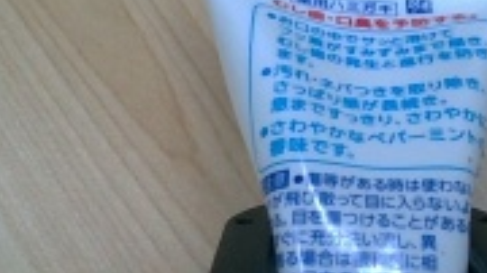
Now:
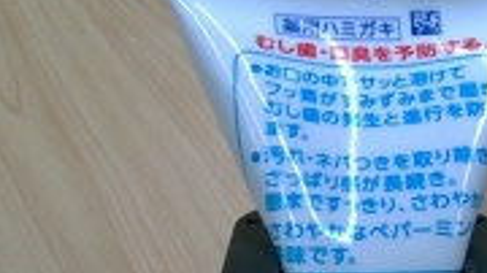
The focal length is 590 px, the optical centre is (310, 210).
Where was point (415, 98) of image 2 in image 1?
moved
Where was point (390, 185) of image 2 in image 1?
moved
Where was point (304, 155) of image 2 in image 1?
moved
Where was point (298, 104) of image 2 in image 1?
moved
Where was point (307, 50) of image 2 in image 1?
moved
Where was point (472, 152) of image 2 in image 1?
moved
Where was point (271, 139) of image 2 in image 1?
moved
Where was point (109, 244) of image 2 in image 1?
out of view
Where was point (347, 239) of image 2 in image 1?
moved
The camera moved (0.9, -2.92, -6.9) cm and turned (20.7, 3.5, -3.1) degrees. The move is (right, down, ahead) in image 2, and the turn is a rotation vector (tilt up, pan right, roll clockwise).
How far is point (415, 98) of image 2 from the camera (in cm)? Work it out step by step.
Same point in image 1: it moved, so can't triangulate
Estimated depth ≈ 8.0 cm
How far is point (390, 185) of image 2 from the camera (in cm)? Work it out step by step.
Same point in image 1: it moved, so can't triangulate
Estimated depth ≈ 8.0 cm
